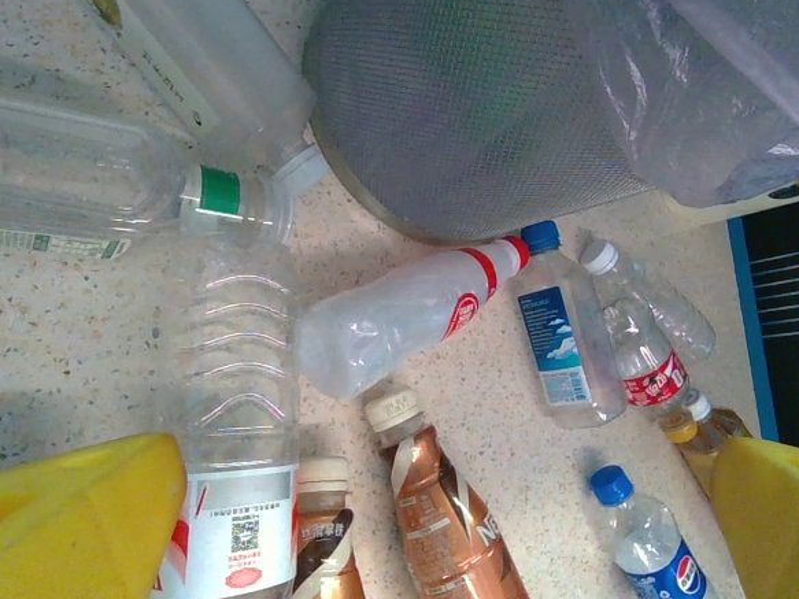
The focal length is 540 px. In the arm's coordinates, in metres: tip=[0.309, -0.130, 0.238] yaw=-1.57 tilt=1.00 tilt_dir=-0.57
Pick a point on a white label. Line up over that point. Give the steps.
White label: pixel (233, 550)
Spot straight below the gripper: (151, 448)
Offset right in the picture ≈ 0.024 m
Offset up in the picture ≈ -0.039 m
Picture right, in the arm's axes = (cos(yaw), sin(yaw)) = (cos(-1.57), sin(-1.57)) = (0.001, -1.000)
Picture up, in the arm's axes = (-sin(yaw), cos(yaw)) = (1.000, 0.001)
Move = offset right × picture right + offset up × picture up = 0.024 × (0.001, -1.000) + (-0.039) × (1.000, 0.001) = (-0.039, -0.024) m
Target = tip + move = (0.309, -0.130) + (-0.039, -0.024) = (0.270, -0.154) m
Distance to move = √((-0.039)² + (-0.024)²) = 0.046 m
Lined up to begin with (within 0.02 m)? 0.046 ≥ 0.02, so no
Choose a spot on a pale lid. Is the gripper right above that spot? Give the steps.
Pale lid: pixel (394, 407)
Spot straight below the gripper: (151, 448)
Offset right in the picture ≈ 0.122 m
Offset up in the picture ≈ 0.024 m
Picture right, in the arm's axes = (cos(yaw), sin(yaw)) = (cos(-1.57), sin(-1.57)) = (0.001, -1.000)
Picture up, in the arm's axes = (-sin(yaw), cos(yaw)) = (1.000, 0.001)
Move = offset right × picture right + offset up × picture up = 0.122 × (0.001, -1.000) + 0.024 × (1.000, 0.001) = (0.024, -0.122) m
Target = tip + move = (0.309, -0.130) + (0.024, -0.122) = (0.333, -0.252) m
Distance to move = √(0.024² + (-0.122)²) = 0.124 m
Lined up (within 0.02 m)? 0.124 ≥ 0.02, so no
